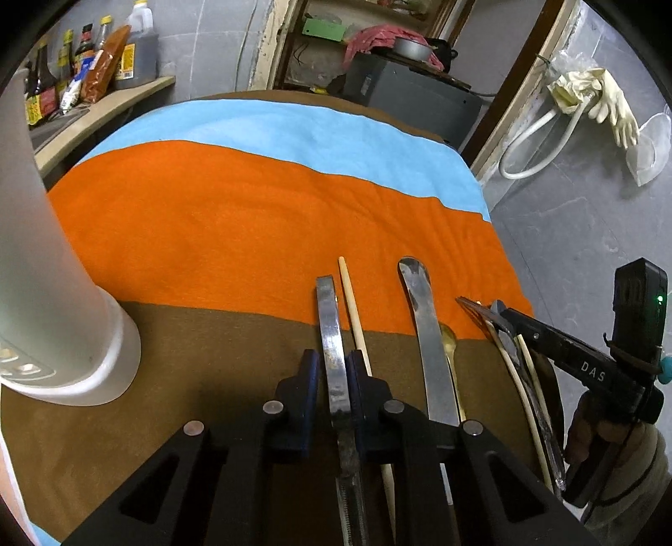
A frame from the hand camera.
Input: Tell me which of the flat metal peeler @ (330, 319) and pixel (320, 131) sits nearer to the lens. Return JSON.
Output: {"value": "flat metal peeler @ (330, 319)"}
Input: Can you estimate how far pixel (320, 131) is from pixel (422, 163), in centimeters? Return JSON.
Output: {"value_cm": 13.0}
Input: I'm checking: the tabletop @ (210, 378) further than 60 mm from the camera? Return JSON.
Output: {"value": true}
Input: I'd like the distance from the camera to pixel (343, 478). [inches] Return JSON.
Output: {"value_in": 3.6}
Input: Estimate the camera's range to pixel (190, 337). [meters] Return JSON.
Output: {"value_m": 0.113}
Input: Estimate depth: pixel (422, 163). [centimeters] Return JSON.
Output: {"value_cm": 28.1}
